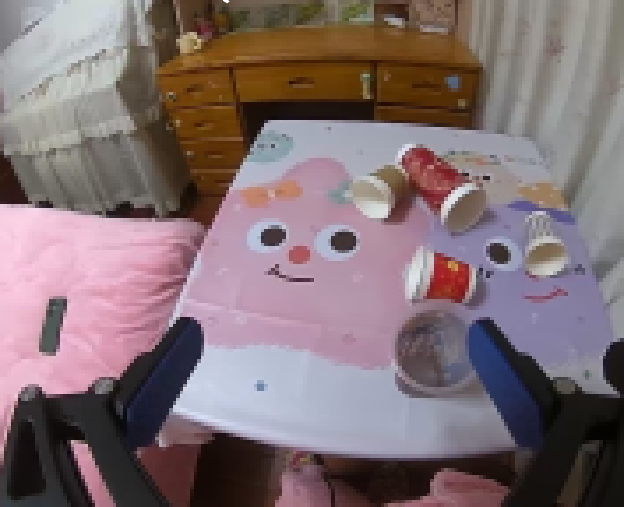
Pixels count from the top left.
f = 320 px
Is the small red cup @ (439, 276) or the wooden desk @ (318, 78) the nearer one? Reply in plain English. It's the small red cup.
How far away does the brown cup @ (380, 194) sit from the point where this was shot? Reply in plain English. 47.3 cm.
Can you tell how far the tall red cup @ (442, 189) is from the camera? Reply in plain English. About 43.6 cm.
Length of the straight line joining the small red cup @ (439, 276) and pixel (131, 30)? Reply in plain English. Straight line: 142.2 cm.
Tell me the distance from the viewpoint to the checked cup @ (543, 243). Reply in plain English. Roughly 36.5 cm from the viewpoint.
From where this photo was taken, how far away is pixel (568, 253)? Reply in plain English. It's about 41.8 cm away.
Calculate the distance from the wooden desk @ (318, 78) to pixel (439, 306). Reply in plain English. Roughly 92.7 cm.
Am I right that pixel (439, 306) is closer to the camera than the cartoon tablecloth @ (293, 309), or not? yes
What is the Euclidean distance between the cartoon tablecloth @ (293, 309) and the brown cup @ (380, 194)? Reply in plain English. Around 21.7 cm, point to point.
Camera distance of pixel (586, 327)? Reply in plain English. It's about 33.4 cm away.
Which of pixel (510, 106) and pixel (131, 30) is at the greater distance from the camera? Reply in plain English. Pixel (131, 30) is further.
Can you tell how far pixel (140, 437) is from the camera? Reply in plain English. Roughly 6.9 cm.
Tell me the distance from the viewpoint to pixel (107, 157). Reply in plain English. It's 124.3 cm away.
